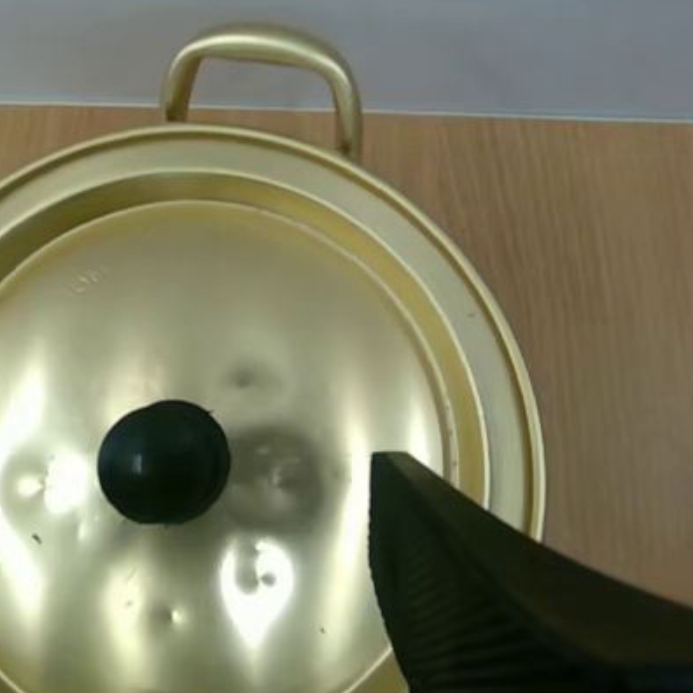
- If a grasp were aimed at the exact centre of this view, on which side of the gripper would the lid at (226, 275) be, right or left?
- Left.
- Of right or left, which half of the picture contains the lid at (226, 275)?
- Left.
